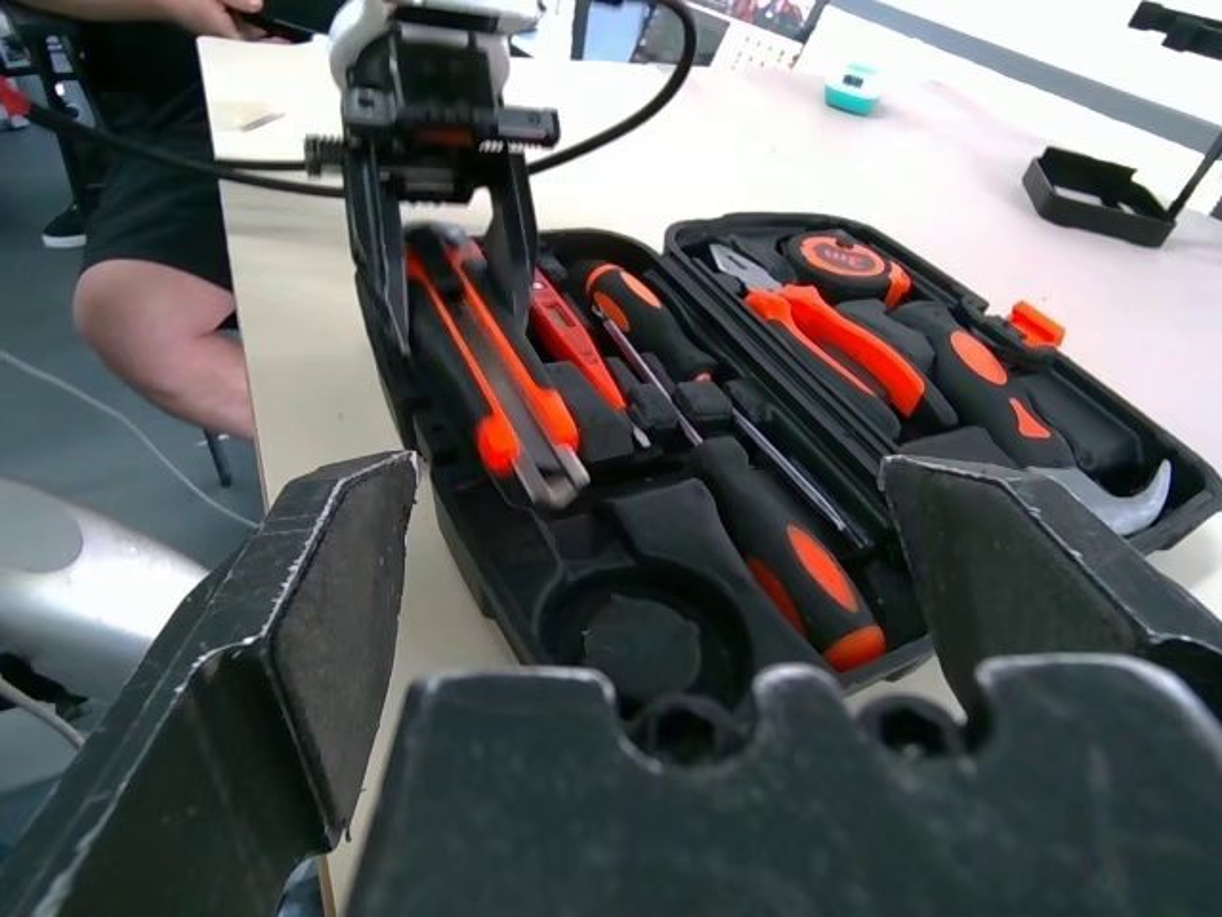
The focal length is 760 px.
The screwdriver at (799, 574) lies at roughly 8.5 in from the camera.
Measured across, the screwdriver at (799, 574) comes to 0.8 in.
